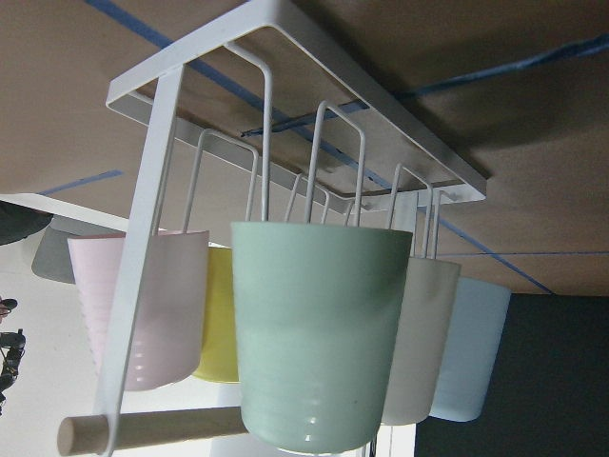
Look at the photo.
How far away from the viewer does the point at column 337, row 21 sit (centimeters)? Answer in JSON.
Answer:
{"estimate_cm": 17.7}
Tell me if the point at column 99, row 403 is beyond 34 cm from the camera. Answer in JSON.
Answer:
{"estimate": false}
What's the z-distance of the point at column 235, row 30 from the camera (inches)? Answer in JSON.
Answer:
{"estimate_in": 6.8}
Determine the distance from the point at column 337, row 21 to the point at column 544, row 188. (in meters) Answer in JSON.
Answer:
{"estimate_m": 0.228}
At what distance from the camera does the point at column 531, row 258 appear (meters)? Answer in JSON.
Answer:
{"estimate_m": 0.571}
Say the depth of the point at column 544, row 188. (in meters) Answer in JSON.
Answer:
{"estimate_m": 0.326}
